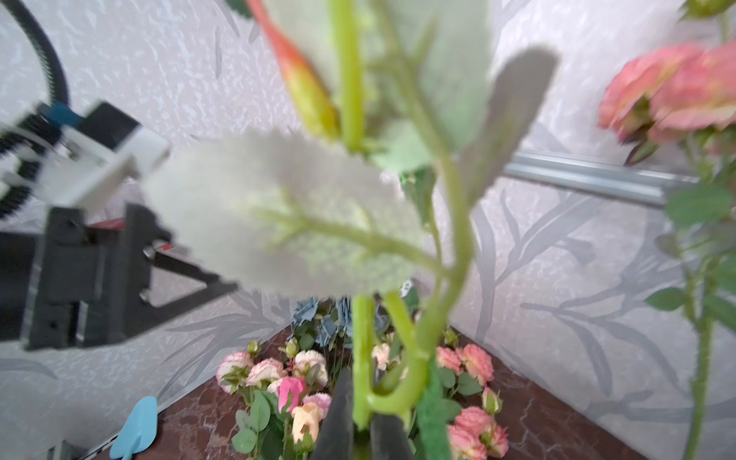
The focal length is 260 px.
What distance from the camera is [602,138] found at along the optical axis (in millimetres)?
323

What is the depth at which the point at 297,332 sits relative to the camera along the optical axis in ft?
1.891

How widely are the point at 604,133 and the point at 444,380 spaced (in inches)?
16.63

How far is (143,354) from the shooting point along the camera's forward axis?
20.76 inches

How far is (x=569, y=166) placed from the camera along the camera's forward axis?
335 mm

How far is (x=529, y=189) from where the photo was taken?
40.7 cm

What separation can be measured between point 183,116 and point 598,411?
86.3 centimetres

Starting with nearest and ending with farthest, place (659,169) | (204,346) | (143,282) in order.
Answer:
1. (143,282)
2. (659,169)
3. (204,346)

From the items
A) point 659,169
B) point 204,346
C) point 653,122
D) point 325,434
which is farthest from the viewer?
point 204,346

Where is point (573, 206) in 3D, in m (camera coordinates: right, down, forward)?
(0.309, -0.035, 0.372)

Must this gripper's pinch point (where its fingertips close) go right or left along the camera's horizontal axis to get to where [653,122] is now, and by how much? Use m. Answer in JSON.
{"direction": "right", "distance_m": 0.272}

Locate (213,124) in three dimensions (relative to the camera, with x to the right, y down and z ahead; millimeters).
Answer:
(-273, -189, 485)

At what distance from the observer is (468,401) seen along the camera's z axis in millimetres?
477

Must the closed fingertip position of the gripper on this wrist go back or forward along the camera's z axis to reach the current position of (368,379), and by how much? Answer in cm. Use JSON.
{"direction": "back", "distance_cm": 1.8}

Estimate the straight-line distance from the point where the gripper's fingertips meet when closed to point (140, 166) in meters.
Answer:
0.202

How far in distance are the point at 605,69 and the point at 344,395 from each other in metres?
0.428

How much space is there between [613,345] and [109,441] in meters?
0.902

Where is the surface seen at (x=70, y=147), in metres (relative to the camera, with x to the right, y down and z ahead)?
(-0.184, -0.050, 0.164)

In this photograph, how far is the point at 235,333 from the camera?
0.647 m

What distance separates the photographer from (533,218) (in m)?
0.419

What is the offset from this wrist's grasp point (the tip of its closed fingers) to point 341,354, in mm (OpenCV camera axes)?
(-38, 193, 455)

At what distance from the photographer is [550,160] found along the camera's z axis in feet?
1.150

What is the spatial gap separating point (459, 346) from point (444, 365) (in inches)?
4.23

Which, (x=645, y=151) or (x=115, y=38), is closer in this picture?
(x=645, y=151)

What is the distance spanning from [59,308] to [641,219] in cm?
53.7

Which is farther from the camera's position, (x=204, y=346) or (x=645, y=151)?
(x=204, y=346)

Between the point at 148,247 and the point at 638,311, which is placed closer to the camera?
the point at 148,247
